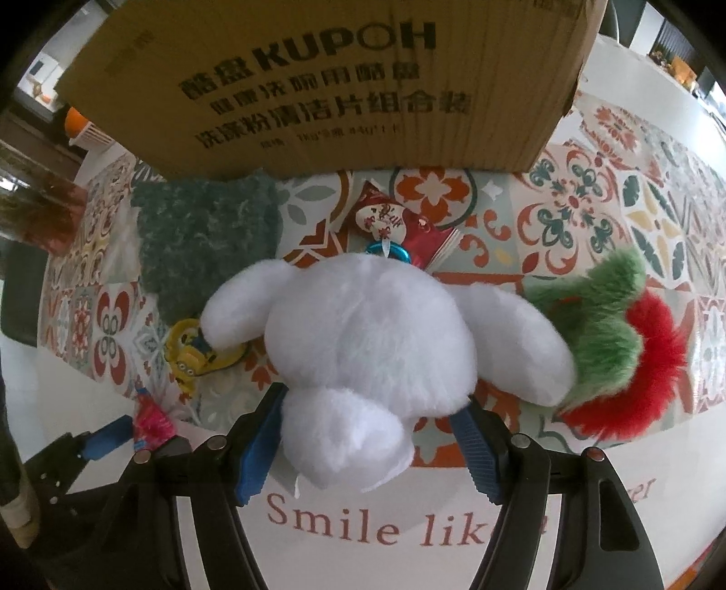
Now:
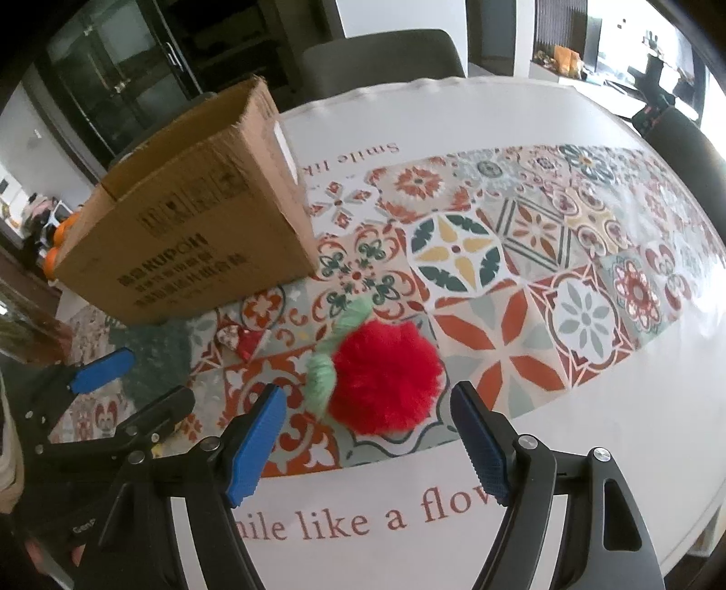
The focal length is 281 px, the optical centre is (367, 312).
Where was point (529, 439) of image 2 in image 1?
on the gripper
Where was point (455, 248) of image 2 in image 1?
[656, 223]
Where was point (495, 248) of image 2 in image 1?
[681, 243]
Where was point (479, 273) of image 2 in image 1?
[672, 264]
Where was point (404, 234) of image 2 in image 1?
[615, 179]
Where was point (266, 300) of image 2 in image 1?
[441, 182]
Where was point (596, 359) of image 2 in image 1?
[709, 394]
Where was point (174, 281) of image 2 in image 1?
[302, 100]
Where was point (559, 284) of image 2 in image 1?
[710, 309]
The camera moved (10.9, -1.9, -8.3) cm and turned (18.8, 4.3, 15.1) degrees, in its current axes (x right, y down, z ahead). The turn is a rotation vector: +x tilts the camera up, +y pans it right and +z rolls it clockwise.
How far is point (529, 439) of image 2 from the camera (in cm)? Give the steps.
Same point in image 1: it moves with the camera, so can't triangulate
Estimated depth ≈ 7.2 cm
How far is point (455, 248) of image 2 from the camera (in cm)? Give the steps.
Same point in image 1: (656, 223)
Lens distortion: too large to triangulate
Estimated depth ≈ 23.5 cm
